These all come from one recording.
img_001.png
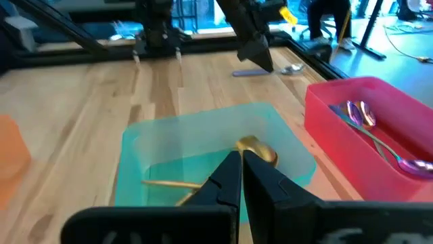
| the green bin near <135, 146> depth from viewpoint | 264 mm. |
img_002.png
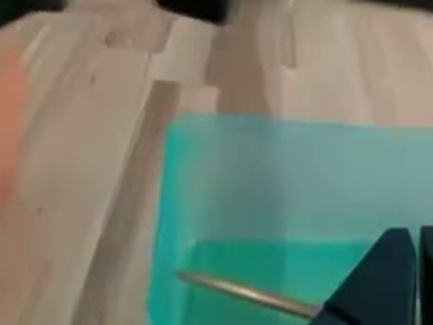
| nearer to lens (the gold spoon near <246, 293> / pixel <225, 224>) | The gold spoon near <246, 293>. |
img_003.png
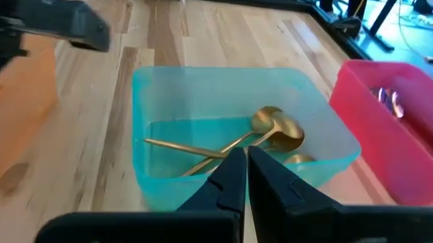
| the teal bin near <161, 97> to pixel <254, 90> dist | 105 mm. |
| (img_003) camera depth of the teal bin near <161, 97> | 270 mm. |
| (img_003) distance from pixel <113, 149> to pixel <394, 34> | 3910 mm. |
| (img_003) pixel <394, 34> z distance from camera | 3170 mm. |
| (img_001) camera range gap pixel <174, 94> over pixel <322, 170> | 152 mm. |
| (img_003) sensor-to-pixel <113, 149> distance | 256 mm. |
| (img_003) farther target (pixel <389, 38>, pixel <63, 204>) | Pixel <389, 38>. |
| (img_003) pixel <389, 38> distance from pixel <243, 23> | 3358 mm. |
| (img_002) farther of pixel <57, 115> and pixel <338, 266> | Pixel <57, 115>. |
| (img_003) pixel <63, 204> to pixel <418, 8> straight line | 5182 mm. |
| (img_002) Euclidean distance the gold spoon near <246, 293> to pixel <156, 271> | 70 mm. |
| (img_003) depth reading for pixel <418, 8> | 3838 mm. |
